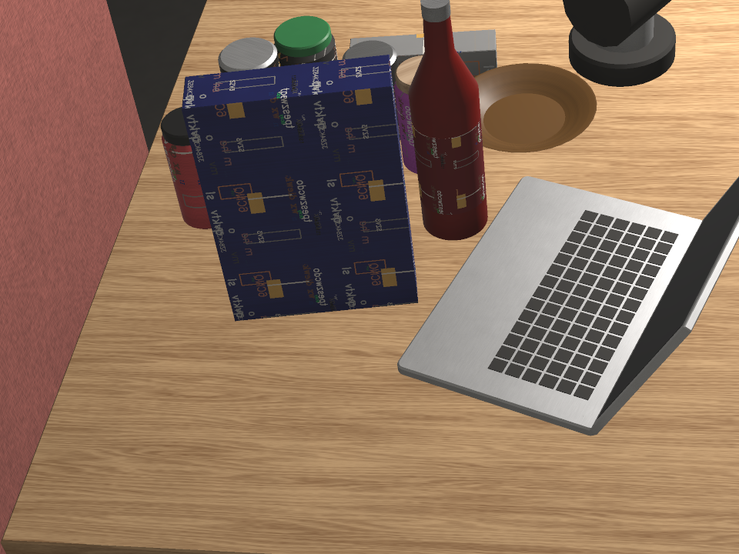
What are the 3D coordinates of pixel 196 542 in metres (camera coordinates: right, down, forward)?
(-0.167, 0.256, 1.391)

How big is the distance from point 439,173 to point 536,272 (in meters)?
0.153

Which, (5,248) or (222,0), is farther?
(222,0)

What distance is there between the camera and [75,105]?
214.9 centimetres

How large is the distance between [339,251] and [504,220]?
226 mm

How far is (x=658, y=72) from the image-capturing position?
5.973 feet

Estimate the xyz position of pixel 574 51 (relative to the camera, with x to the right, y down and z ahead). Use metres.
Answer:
(0.261, -0.287, 1.837)

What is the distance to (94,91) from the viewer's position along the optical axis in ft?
7.291

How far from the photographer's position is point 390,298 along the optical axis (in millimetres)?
1583

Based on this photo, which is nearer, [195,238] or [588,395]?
[588,395]

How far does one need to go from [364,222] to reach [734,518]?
0.474 meters

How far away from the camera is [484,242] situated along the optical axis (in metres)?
1.631

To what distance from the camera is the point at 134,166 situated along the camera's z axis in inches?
94.84

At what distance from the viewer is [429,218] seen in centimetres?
164.9

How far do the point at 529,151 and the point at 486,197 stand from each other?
0.347 ft

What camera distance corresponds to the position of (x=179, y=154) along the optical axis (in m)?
1.632

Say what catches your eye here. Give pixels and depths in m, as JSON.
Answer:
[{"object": "laptop", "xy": [572, 302], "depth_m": 1.547}, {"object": "box", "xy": [304, 186], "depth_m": 1.468}]

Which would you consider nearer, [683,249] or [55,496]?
[55,496]
